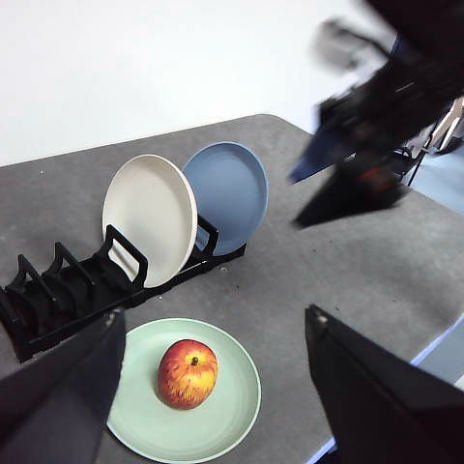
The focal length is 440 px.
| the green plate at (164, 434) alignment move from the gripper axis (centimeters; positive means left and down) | (6, 32) |
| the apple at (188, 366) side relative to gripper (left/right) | left |
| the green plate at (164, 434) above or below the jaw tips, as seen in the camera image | below |
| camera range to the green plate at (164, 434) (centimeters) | 50 |
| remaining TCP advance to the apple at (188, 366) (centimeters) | 31 |
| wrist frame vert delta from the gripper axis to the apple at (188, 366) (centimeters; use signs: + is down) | 25 |
